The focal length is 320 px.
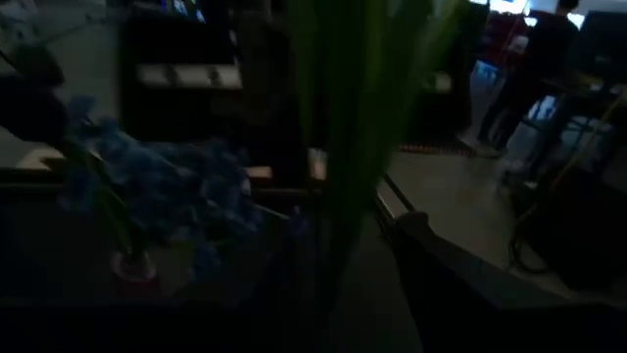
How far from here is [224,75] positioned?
155 mm

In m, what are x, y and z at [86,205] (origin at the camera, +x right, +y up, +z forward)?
(-0.166, -0.020, 0.227)

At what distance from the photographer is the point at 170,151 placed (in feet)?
0.776

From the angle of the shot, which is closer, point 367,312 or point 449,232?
point 367,312

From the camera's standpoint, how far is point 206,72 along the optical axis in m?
0.155

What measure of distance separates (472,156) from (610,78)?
155.6 cm

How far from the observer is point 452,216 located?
2.410m

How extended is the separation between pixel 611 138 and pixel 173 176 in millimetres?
3254

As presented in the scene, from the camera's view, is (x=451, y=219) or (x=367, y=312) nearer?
(x=367, y=312)

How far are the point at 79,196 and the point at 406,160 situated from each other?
10.230ft

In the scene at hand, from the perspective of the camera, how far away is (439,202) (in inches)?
100.37

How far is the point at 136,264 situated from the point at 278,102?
0.347 metres

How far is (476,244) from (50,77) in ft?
7.712

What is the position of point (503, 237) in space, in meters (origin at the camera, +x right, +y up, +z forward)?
(1.355, -0.438, 2.294)

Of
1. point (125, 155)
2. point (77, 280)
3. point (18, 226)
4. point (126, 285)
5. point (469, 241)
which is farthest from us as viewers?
point (469, 241)

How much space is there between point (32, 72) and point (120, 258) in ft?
0.729

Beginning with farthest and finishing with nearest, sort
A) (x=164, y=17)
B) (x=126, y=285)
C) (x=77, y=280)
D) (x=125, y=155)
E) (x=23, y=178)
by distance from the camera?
(x=23, y=178), (x=77, y=280), (x=126, y=285), (x=125, y=155), (x=164, y=17)

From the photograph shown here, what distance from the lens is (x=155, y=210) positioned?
0.788 feet

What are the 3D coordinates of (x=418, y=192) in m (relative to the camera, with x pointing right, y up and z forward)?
(0.845, -0.125, 2.629)

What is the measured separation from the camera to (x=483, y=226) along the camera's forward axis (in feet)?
7.783

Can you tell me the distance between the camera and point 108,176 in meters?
0.223

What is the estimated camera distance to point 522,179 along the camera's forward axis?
3.059 m

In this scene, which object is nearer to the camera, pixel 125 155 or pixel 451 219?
pixel 125 155
